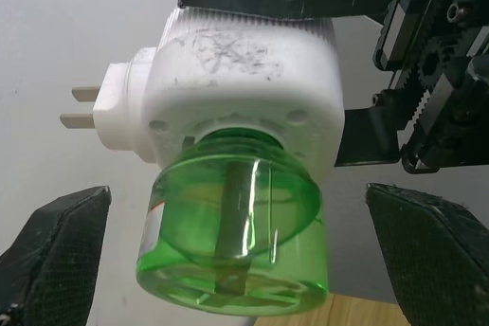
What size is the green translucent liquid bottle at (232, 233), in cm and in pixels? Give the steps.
Physical span ≈ 4.7 cm
Endpoints: (232, 129), (232, 314)
Apparent span = 314 − 129 = 185 px
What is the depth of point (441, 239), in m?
0.070
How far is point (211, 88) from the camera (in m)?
0.080
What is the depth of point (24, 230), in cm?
7.3
